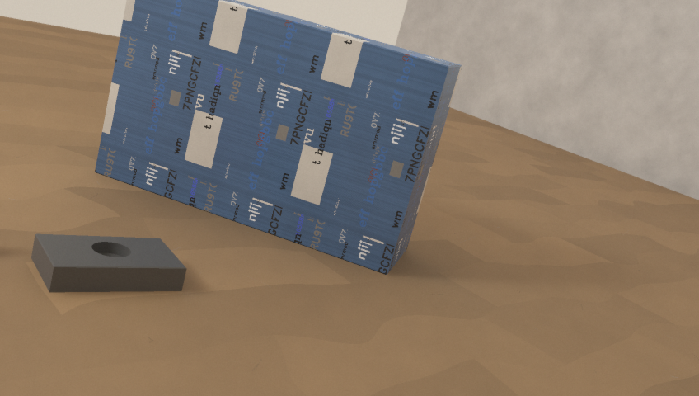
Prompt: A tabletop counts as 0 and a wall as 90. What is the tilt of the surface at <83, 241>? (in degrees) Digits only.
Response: 0

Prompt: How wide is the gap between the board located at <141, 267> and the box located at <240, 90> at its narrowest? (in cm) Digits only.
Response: 10

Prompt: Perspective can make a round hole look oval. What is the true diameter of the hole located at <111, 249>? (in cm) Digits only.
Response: 2

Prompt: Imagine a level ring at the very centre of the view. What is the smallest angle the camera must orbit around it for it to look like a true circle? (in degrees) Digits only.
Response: 76

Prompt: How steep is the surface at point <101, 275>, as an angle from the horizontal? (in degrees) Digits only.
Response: 90

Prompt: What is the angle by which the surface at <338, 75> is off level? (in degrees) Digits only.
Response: 90

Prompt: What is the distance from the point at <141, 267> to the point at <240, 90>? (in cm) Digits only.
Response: 17

